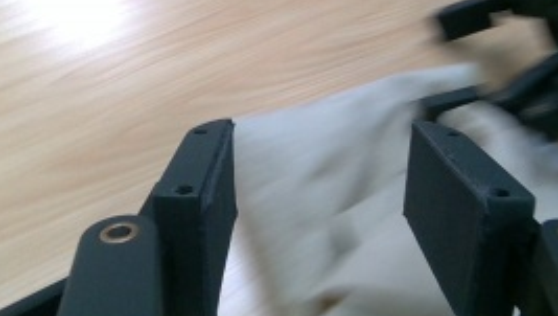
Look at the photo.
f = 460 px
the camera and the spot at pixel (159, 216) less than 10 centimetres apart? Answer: Yep.
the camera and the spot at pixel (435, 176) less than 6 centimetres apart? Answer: Nope.
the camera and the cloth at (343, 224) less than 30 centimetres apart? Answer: Yep.
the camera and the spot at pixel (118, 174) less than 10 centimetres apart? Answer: Nope.
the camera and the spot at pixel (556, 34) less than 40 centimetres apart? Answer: Yep.
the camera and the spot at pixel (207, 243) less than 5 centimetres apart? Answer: Nope.
